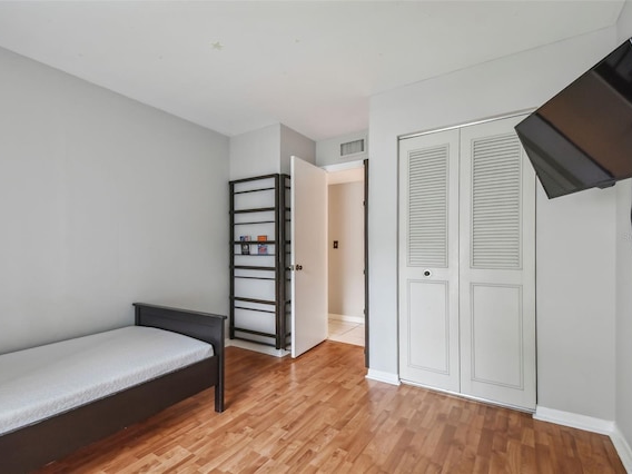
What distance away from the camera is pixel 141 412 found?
175 cm

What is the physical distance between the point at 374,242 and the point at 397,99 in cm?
127

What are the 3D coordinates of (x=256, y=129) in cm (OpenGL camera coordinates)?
(-71, 128, -357)

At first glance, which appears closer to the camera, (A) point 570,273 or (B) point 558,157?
(B) point 558,157

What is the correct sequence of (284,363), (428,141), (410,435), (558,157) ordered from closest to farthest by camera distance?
(558,157), (410,435), (428,141), (284,363)

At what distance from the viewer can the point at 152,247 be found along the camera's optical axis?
2892 mm

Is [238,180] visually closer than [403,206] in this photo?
No

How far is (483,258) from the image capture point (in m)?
2.37

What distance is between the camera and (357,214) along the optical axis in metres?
4.85

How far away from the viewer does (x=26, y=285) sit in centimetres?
206

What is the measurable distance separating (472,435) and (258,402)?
1481mm

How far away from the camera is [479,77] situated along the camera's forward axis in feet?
7.70

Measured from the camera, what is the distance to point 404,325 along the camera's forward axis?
2.66m

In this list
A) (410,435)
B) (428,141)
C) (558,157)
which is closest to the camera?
(558,157)

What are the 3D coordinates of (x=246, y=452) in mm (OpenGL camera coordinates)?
(-408, -1255, -1750)

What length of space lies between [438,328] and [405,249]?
0.70 m

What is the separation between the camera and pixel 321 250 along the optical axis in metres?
3.66

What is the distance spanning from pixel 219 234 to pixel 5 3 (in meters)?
2.41

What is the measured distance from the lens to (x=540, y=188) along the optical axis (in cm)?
216

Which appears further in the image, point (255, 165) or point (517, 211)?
point (255, 165)

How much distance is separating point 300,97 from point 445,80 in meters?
1.24

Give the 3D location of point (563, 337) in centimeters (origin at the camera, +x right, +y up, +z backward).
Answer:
(165, -67, -208)

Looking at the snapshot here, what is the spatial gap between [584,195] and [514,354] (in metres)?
1.18
